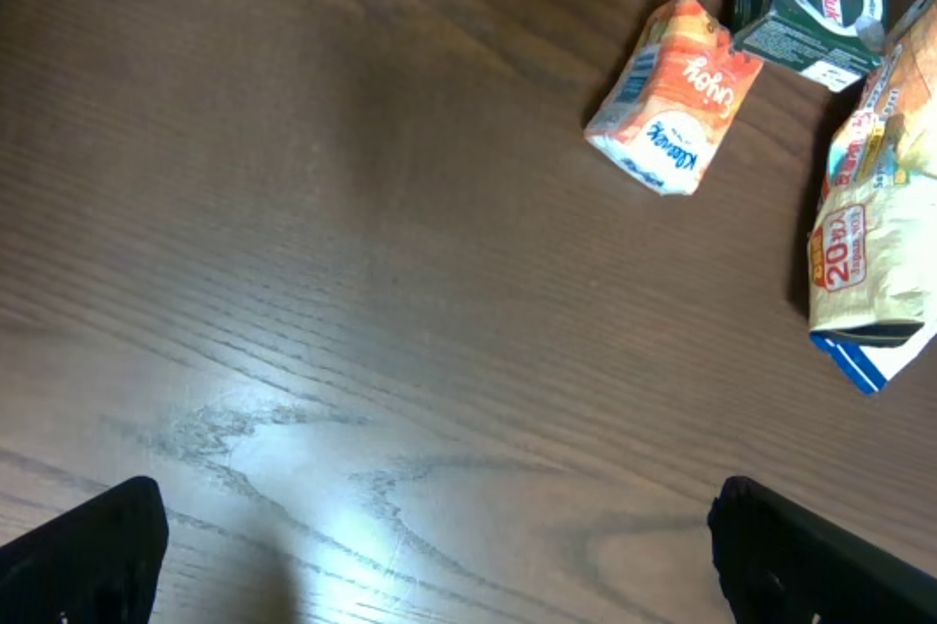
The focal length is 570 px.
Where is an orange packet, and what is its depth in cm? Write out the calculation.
Position in the image: (661, 122)
Edge pixels: (628, 65), (728, 124)
Apparent size = sqrt((728 - 628)^2 + (124 - 65)^2) = 116 px
Real size: about 5.1 cm
Depth = focal length * real size / apparent size = 570 * 5.1 / 116 = 25.1 cm
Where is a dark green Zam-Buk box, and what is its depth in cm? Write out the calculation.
Position in the image: (806, 29)
Edge pixels: (733, 41), (881, 41)
Apparent size = 881 - 733 = 148 px
Real size: about 6.0 cm
Depth = focal length * real size / apparent size = 570 * 6.0 / 148 = 23.1 cm
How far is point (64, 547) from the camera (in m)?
0.070
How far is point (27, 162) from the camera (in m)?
0.250
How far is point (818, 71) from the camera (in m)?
0.256
